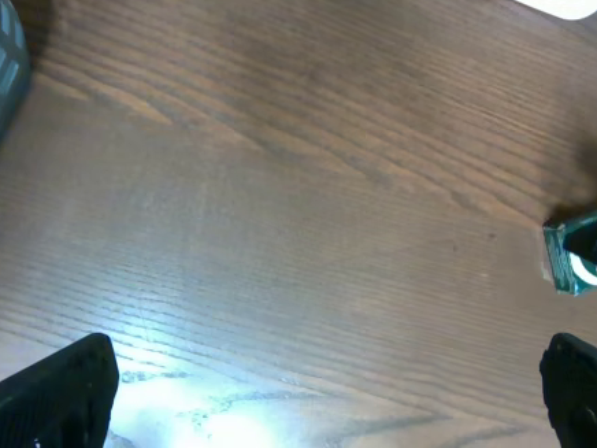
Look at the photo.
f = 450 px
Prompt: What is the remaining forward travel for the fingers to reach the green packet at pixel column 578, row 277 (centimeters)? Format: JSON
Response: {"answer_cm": 25.3}

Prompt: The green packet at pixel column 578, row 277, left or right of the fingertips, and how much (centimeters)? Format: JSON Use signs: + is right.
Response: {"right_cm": 22.5}

